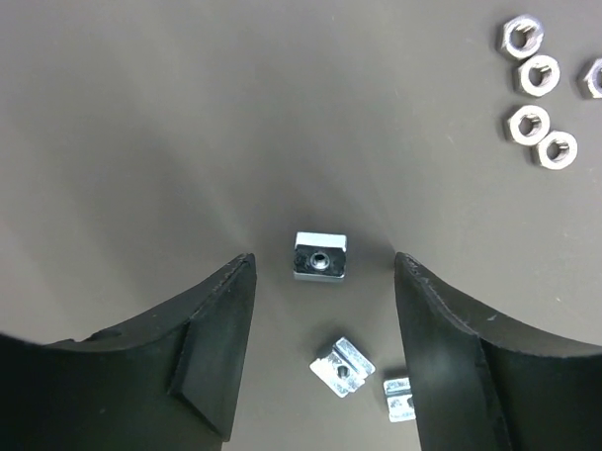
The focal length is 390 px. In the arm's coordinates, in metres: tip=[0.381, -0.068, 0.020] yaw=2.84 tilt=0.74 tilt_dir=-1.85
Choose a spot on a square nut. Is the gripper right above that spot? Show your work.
Square nut: pixel (321, 254)
Where the gripper would land: (323, 263)
Error right in the picture ≈ -0.001 m
Error up in the picture ≈ 0.005 m
Picture right, in the arm's axes = (cos(yaw), sin(yaw)) = (cos(2.84), sin(2.84)) = (-0.955, 0.297)
Picture up, in the arm's axes = (-sin(yaw), cos(yaw)) = (-0.297, -0.955)
Move = error right × picture right + error up × picture up = -0.001 × (-0.955, 0.297) + 0.005 × (-0.297, -0.955) = (-0.001, -0.005) m
New position = tip + move = (0.381, -0.068) + (-0.001, -0.005) = (0.380, -0.073) m
Distance to move = √((-0.001)² + (-0.005)²) = 0.005 m
Lined up (within 0.02 m)? 0.005 < 0.02, so yes
